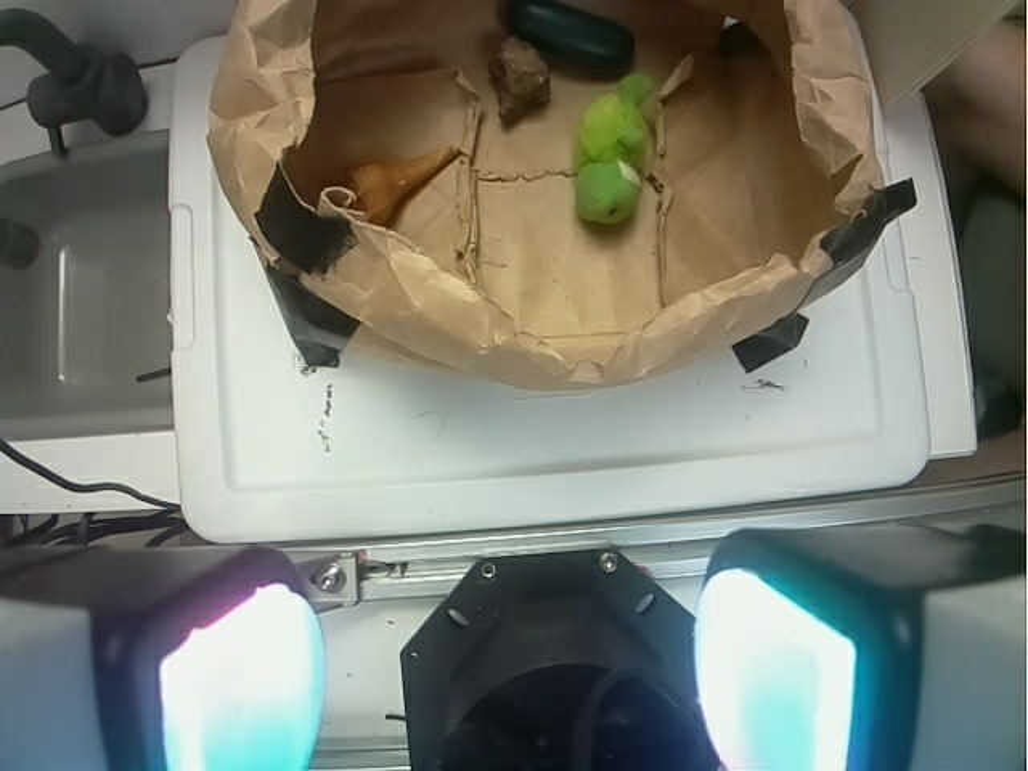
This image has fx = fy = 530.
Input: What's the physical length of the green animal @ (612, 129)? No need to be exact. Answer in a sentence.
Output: Physically, the green animal @ (612, 129) is about 7 centimeters in length.
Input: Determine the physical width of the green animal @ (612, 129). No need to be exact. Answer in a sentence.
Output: A grasp on the green animal @ (612, 129) requires a jaw opening of about 4 centimeters.
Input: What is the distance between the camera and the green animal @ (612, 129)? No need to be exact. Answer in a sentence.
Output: The range from the camera to the green animal @ (612, 129) is 25 centimeters.
